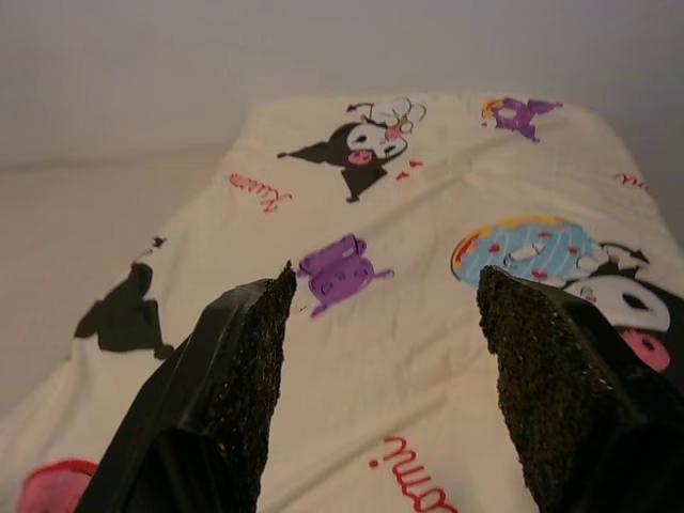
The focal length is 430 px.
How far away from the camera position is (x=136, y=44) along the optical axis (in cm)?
84.3

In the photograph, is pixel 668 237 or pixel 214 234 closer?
pixel 668 237

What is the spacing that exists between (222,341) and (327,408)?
314 millimetres

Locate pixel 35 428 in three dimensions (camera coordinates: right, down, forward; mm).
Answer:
(-272, 154, 392)

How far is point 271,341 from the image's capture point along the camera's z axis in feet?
0.301

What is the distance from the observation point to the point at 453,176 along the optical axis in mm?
603

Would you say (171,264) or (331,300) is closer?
(331,300)

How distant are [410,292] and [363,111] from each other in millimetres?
446

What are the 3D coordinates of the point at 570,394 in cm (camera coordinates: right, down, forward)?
(3.7, 2.2, 6.9)

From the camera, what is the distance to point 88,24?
2.741ft

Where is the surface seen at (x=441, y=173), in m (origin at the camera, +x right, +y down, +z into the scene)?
(0.145, -0.116, 0.613)

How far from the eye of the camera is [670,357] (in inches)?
13.50

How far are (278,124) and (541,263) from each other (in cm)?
57.3

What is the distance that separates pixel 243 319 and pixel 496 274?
0.203 feet

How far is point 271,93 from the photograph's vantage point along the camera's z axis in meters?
0.858

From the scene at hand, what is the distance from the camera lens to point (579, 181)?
0.553 m

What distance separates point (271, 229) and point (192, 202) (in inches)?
7.26

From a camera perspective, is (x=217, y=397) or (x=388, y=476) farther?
(x=388, y=476)

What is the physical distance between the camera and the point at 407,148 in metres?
0.682

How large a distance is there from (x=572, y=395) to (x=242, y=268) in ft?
1.596

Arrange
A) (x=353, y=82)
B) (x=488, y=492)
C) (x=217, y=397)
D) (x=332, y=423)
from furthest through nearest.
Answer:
(x=353, y=82), (x=332, y=423), (x=488, y=492), (x=217, y=397)

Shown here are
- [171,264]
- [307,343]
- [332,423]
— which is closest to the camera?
[332,423]

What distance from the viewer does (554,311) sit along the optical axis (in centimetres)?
7.6
